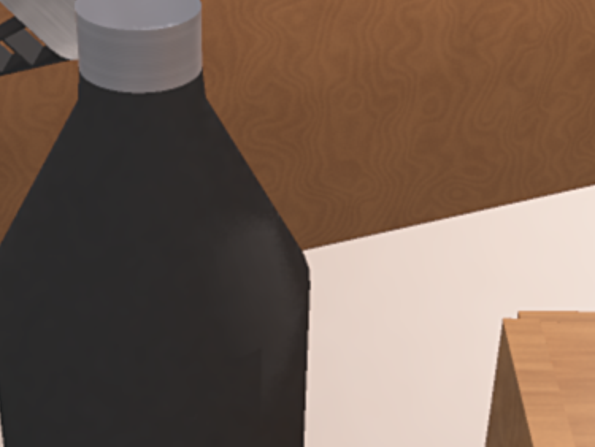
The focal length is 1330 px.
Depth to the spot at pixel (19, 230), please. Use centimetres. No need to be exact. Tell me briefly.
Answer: Around 35 cm.
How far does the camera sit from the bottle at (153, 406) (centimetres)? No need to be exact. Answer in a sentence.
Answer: The depth is 33 cm.
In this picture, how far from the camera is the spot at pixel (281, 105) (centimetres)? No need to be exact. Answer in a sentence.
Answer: I'd estimate 95 cm.
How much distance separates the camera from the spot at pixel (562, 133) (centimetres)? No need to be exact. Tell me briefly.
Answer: 108 cm, roughly.
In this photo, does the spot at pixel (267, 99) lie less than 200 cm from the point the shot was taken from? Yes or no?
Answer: Yes
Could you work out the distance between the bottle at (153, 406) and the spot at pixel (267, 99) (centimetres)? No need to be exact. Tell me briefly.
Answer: Best guess: 62 cm.
